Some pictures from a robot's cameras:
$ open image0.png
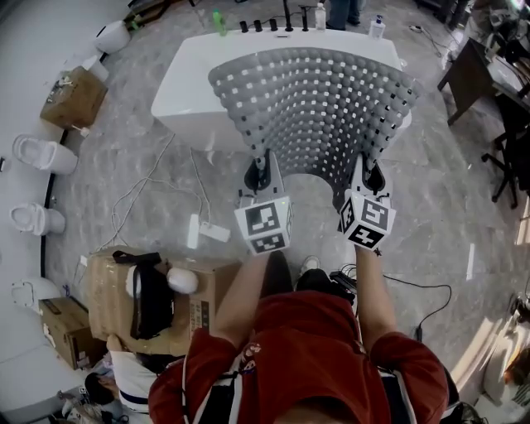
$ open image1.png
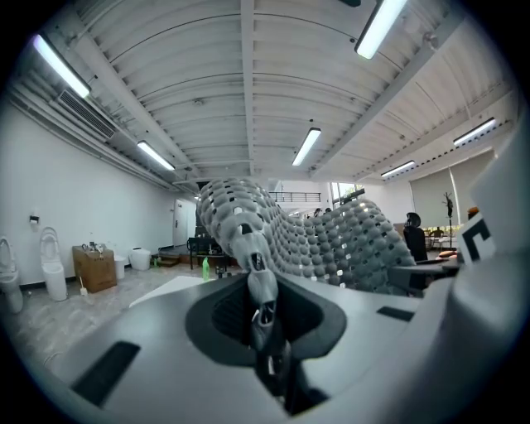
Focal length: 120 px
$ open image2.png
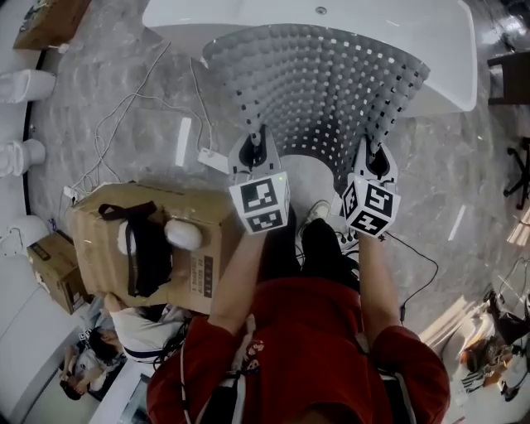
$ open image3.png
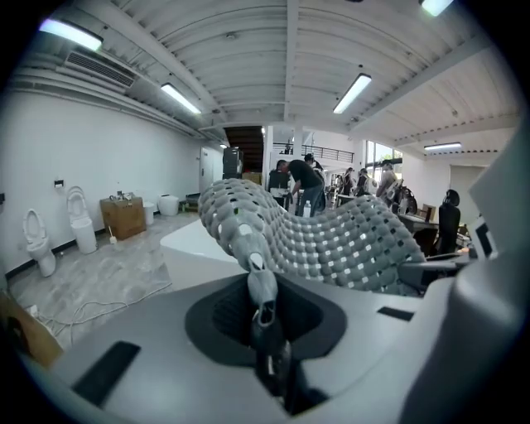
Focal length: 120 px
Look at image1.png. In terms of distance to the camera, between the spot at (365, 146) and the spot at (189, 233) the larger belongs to the spot at (189, 233).
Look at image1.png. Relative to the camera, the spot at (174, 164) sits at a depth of 276 centimetres.
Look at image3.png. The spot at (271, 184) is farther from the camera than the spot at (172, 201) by 78 centimetres.
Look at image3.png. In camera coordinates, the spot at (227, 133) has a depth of 359 centimetres.
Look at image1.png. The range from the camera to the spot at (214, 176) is 351 centimetres.
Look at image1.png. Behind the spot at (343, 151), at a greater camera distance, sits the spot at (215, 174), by 97 centimetres.
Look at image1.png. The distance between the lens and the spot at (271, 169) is 358 centimetres.
